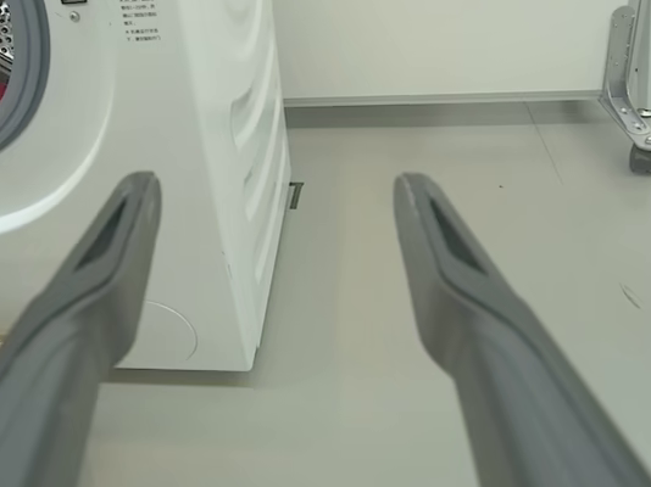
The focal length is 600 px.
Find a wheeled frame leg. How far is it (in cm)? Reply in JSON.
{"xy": [624, 18], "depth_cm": 90.5}
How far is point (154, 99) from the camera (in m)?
0.49
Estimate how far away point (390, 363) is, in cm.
65.6
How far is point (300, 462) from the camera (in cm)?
56.6
